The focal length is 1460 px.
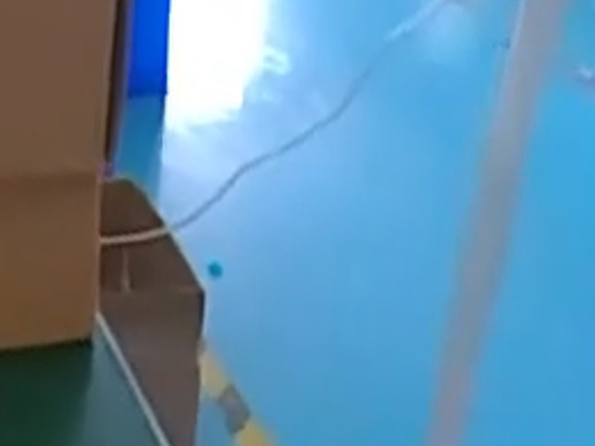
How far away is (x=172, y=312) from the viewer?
4.632 feet

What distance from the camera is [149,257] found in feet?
4.771

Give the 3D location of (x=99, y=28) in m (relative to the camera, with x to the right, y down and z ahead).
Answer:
(-0.060, -0.059, 0.440)

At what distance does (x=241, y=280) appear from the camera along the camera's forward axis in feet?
7.766

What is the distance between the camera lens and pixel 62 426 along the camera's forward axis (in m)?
0.513

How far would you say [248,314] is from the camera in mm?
2363

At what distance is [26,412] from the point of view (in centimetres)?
50.3

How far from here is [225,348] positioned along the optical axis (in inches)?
92.97

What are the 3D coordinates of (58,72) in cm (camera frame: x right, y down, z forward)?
(-7.2, -4.6, 43.7)

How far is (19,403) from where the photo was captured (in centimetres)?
50.1

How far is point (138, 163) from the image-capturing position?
2.834m

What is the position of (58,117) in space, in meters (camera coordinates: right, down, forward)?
(-0.074, -0.032, 0.446)
